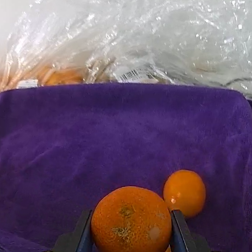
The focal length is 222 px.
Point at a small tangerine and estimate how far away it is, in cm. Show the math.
Location: (184, 193)
Endpoints: (165, 182), (205, 201)
Size in the image = sqrt((205 - 165)^2 + (201 - 182)^2) = 44 px
Physical size: about 3.2 cm
Depth = focal length * physical size / size in the image = 222 * 3.2 / 44 = 16.1 cm
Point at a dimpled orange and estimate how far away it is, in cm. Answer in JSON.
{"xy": [131, 226], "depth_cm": 9.3}
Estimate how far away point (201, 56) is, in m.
0.293
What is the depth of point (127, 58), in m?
0.279
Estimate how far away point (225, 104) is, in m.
0.217
